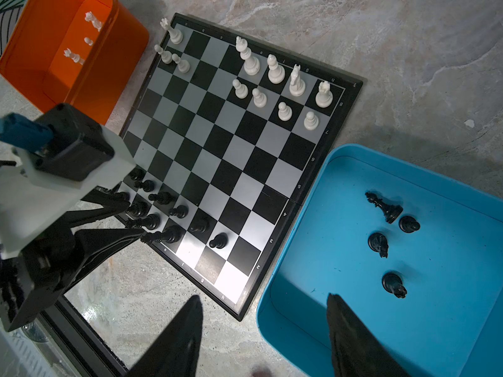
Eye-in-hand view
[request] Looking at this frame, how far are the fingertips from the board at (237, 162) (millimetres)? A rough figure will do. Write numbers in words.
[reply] One hundred eighty-one millimetres
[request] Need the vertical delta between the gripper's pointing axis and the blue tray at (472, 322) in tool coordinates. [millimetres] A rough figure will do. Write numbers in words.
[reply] One hundred five millimetres down
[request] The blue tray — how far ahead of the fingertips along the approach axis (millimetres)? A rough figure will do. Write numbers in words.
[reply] Fifty-six millimetres
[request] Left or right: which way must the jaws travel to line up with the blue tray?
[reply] Right
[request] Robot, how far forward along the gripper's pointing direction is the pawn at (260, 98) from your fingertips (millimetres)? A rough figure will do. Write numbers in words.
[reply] Two hundred millimetres
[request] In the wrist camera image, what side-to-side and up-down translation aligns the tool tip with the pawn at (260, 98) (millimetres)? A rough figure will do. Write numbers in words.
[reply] One millimetre left, then sixty-one millimetres up
